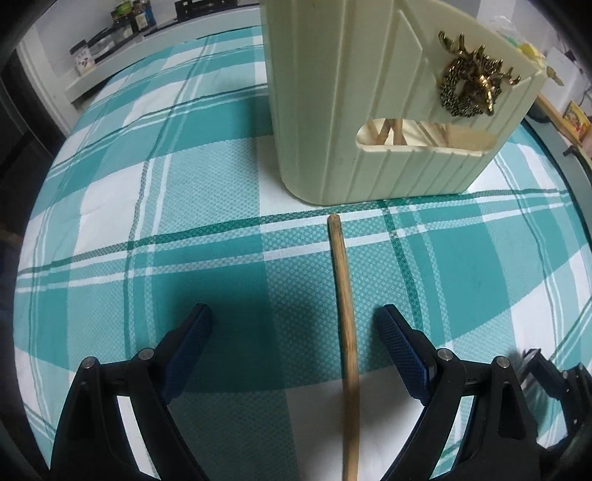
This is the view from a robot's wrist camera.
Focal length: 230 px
Q: checking depth order, the holder at pixel x=370, y=111 or pixel x=396, y=176 nearer the camera?
A: holder at pixel x=370, y=111
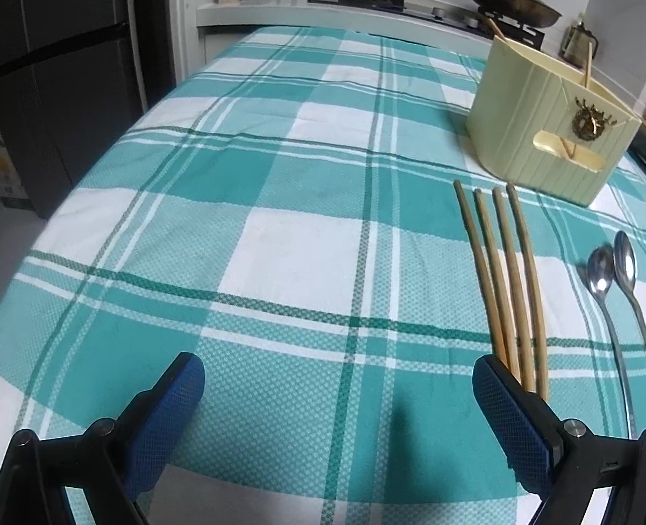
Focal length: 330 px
Q: checking depth order, pixel x=501, y=421 or pixel x=373, y=330 nearer the camera?
A: pixel x=501, y=421
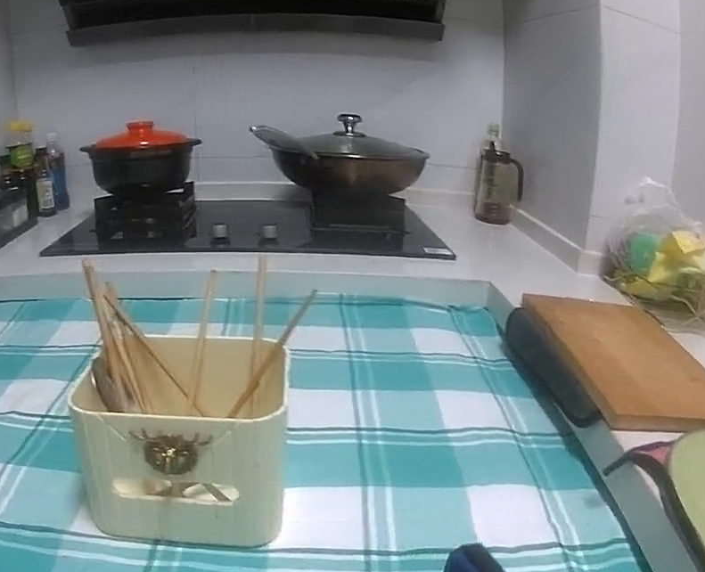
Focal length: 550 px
Q: checking depth order, pixel x=47, y=114 or the wooden cutting board at pixel x=629, y=374 nearer the camera?
A: wooden cutting board at pixel x=629, y=374
